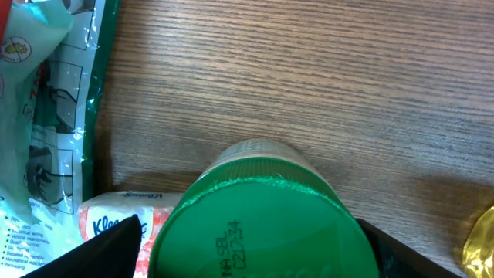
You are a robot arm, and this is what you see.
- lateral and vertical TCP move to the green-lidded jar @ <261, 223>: Right: 5 millimetres, up: 23 millimetres
